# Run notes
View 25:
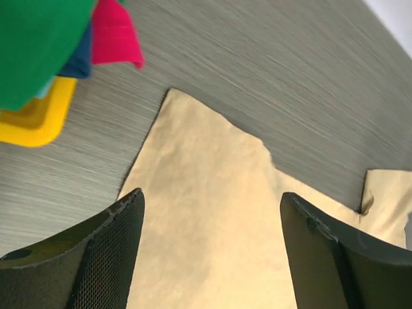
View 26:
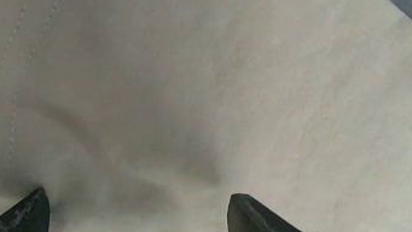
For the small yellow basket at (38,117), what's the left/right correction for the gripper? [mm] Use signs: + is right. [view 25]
-120
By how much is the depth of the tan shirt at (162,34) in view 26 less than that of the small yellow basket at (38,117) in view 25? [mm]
67
